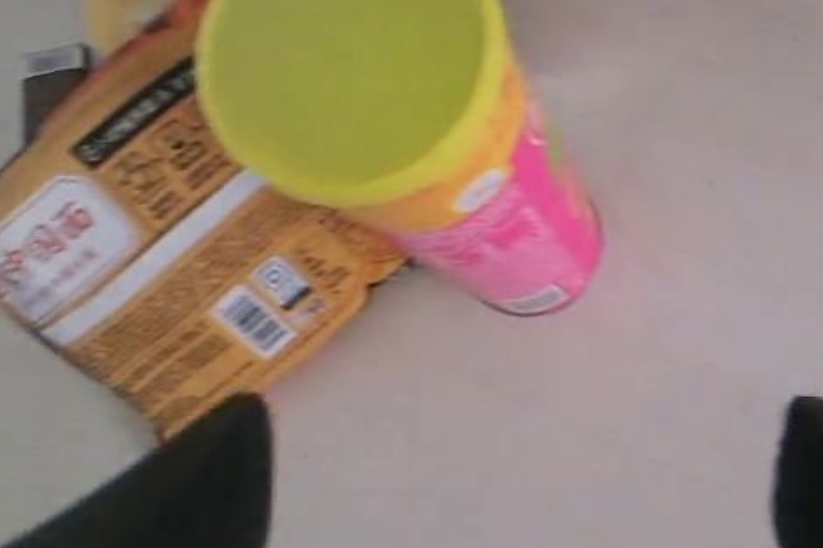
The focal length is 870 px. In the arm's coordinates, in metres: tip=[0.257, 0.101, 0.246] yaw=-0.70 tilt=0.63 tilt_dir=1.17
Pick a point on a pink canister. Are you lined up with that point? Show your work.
Pink canister: pixel (430, 138)
Where the gripper would land, going straight down: (643, 448)
Error right in the image ≈ -0.033 m
Error up in the image ≈ 0.067 m
Image right, in the arm's axes = (cos(yaw), sin(yaw)) = (cos(-0.70), sin(-0.70)) = (0.765, -0.644)
Image up, in the arm's axes = (-sin(yaw), cos(yaw)) = (0.644, 0.765)
Move = error right × image right + error up × image up = -0.033 × (0.765, -0.644) + 0.067 × (0.644, 0.765) = (0.018, 0.073) m
Goal = tip + move = (0.257, 0.101) + (0.018, 0.073) = (0.275, 0.174) m
Distance to move = √(0.018² + 0.073²) = 0.075 m
Lined up (within 0.02 m)? 0.075 ≥ 0.02, so no
